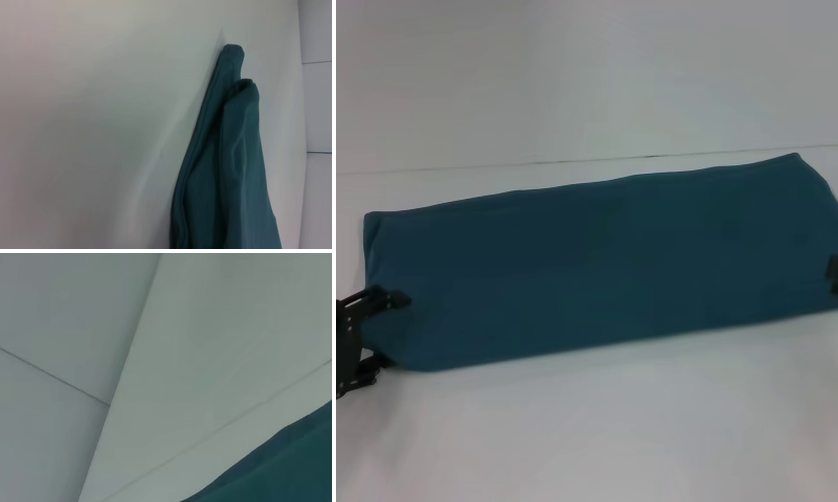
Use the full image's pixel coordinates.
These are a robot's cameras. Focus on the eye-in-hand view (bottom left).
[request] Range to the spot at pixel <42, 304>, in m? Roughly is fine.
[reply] The camera is separated from the spot at pixel <42, 304> by 1.16 m.
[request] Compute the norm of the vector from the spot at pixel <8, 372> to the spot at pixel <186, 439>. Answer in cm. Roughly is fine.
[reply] The segment joining the spot at pixel <8, 372> and the spot at pixel <186, 439> has a length of 43 cm.
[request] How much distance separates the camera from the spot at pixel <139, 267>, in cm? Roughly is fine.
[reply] Relative to the camera, the spot at pixel <139, 267> sits at a depth of 130 cm.
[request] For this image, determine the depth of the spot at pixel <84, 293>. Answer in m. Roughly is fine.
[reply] The spot at pixel <84, 293> lies at roughly 1.22 m from the camera.
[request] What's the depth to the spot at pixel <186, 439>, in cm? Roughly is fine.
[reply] The spot at pixel <186, 439> is at a depth of 77 cm.
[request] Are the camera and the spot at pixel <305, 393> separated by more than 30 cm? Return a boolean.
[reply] True
